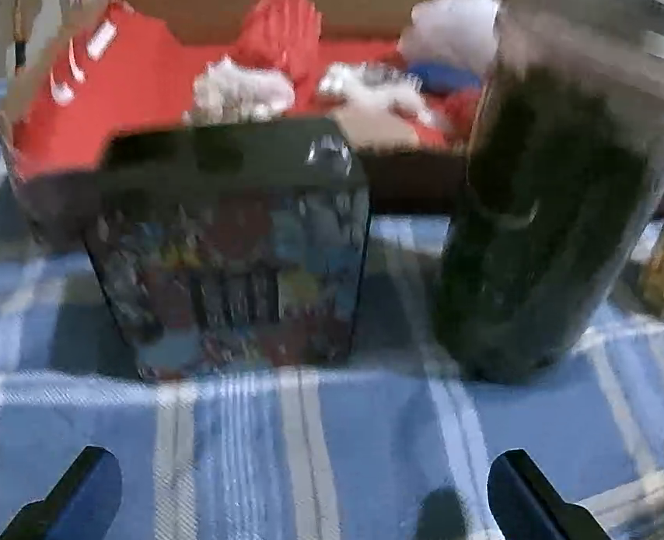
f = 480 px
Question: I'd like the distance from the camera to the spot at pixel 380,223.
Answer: Roughly 19.5 cm.

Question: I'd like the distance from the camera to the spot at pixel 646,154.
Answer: Roughly 9.3 cm.

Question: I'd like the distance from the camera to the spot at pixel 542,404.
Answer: Roughly 14.2 cm.

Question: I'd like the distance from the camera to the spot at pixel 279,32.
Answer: Roughly 26.2 cm.

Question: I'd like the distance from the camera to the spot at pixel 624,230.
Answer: Roughly 10.8 cm.

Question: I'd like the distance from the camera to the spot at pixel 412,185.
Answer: Roughly 18.4 cm.

